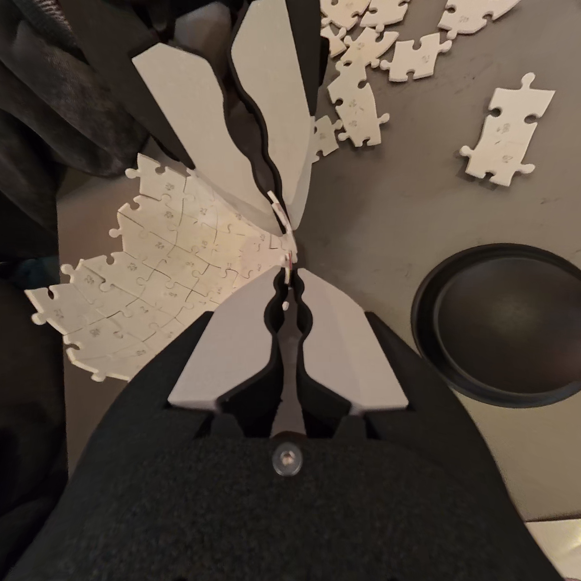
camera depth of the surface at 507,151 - 14.3 centimeters
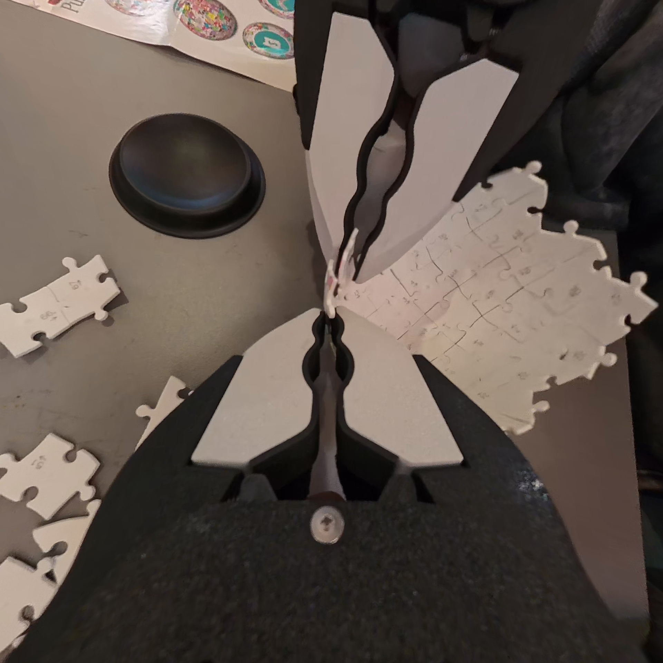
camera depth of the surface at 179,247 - 16.8 centimeters
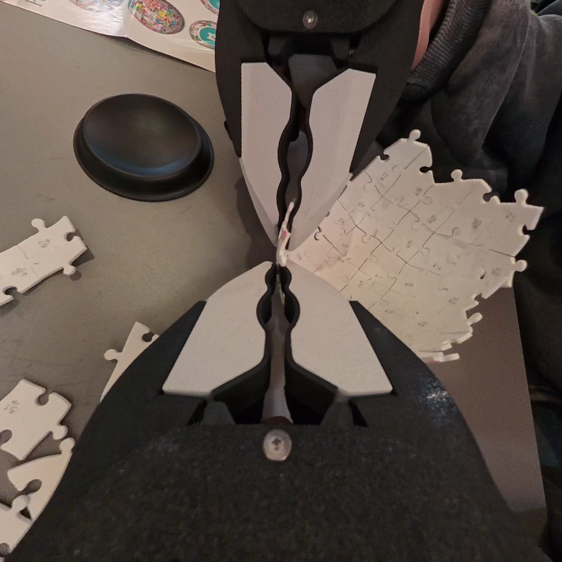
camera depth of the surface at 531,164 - 27.2 centimeters
